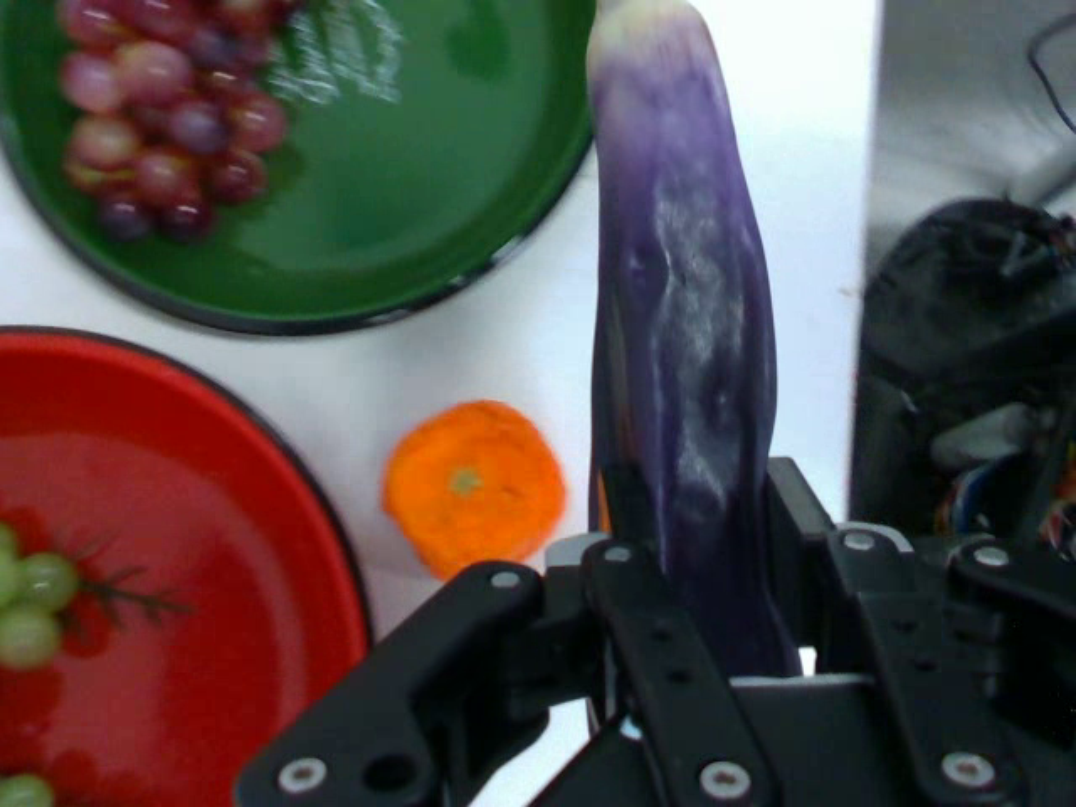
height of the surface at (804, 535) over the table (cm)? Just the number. 20.8
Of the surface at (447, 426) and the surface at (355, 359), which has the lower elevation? surface at (355, 359)
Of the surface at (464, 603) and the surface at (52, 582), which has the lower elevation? surface at (52, 582)
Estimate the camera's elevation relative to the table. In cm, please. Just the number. 36.5
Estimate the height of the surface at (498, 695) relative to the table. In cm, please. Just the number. 22.0
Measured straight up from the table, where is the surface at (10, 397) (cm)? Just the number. 1.8
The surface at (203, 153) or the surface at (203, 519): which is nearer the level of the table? surface at (203, 519)
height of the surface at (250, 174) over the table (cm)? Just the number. 2.0
